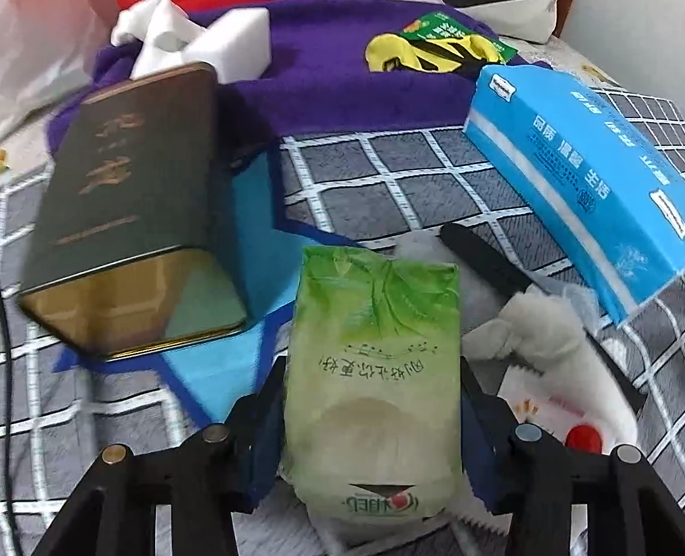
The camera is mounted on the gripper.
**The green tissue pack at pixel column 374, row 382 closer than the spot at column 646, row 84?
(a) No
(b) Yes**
b

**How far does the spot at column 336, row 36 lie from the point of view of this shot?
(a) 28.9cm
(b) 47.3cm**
a

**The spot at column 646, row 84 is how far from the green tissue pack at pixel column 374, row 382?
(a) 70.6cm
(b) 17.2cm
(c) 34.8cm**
a

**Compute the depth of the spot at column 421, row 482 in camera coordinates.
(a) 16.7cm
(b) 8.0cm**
b

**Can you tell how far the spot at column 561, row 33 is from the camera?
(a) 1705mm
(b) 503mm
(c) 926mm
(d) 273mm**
b

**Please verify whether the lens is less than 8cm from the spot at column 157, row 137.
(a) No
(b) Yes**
a

